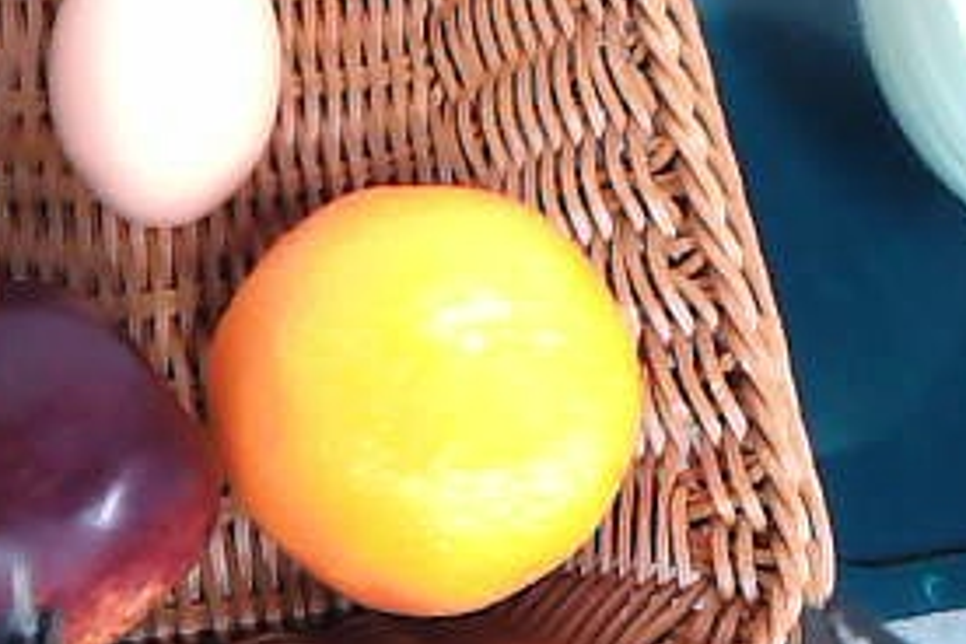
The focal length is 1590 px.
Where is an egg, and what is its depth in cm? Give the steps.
Pixel: (162, 43)
Edges: (47, 71), (281, 71)
Span in the image = 281 - 47 = 234 px
True span ~ 4.3 cm
Depth = focal length * true span / span in the image = 1590 * 4.3 / 234 = 29.2 cm
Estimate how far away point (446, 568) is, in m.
0.27
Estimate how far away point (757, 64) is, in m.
0.39
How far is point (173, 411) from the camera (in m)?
0.26
